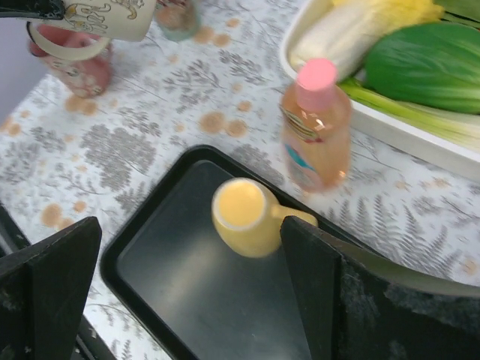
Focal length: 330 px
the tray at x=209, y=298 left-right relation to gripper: right
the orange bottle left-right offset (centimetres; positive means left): -10.1
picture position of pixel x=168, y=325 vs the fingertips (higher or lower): lower
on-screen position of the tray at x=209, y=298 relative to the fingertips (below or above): below
